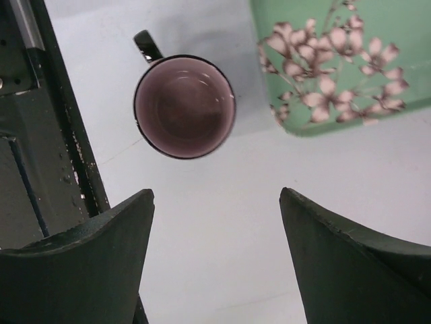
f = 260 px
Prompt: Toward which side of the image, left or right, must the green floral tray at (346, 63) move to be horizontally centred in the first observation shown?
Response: left

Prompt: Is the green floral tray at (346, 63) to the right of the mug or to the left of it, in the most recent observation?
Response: right

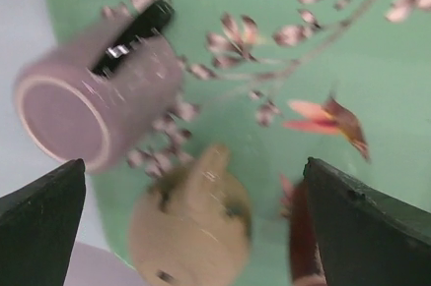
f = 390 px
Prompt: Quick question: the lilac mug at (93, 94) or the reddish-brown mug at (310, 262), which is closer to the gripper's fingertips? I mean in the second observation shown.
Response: the lilac mug

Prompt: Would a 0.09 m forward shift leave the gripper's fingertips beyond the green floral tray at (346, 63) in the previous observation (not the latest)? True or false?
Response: false

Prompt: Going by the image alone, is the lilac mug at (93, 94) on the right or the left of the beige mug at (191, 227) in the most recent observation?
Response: left

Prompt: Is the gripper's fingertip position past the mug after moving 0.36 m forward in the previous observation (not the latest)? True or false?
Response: true

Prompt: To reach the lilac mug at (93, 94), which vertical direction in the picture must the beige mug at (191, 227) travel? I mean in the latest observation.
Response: up

